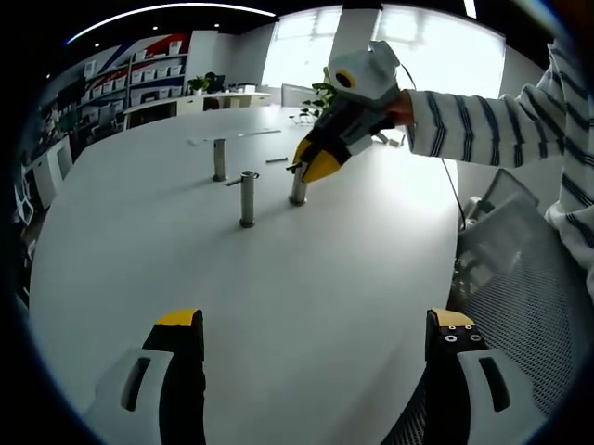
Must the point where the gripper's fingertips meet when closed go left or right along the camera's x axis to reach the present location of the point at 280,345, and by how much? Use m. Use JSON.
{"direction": "left", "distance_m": 0.026}

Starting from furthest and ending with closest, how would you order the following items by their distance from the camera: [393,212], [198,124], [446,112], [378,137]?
1. [378,137]
2. [198,124]
3. [393,212]
4. [446,112]

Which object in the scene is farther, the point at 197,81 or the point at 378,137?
the point at 197,81

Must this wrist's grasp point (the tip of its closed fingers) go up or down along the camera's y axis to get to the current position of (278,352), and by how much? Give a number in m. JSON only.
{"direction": "down", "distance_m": 0.036}

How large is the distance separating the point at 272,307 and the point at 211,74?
169.52 inches

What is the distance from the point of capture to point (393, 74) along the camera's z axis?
0.509 feet

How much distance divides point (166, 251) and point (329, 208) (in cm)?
21.9

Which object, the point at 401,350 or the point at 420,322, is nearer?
the point at 401,350

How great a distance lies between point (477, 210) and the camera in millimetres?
1019

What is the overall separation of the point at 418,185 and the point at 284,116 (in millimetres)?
710

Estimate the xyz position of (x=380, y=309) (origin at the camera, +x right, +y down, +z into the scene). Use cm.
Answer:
(6.6, 8.0, 16.8)

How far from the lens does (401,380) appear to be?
0.112 m

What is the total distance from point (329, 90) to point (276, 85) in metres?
3.442

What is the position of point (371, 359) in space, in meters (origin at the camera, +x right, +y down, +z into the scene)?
(0.050, 0.109, 0.128)

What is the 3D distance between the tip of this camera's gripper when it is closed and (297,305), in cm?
4.5

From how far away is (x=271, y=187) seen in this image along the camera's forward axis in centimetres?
29.5

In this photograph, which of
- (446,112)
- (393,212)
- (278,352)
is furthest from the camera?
(393,212)

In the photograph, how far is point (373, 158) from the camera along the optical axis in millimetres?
552

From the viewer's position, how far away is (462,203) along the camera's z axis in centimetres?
185.5

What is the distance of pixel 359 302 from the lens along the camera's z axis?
0.559 feet

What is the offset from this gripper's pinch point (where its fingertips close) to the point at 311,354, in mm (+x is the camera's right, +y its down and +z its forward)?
(-3, 39, 10)

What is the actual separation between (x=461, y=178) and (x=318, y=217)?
2.399 m

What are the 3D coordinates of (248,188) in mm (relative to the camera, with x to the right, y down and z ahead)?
(-63, -38, 188)

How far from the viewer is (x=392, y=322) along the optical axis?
6.20 inches

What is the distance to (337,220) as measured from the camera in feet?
0.859

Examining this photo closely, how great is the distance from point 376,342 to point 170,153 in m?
0.506
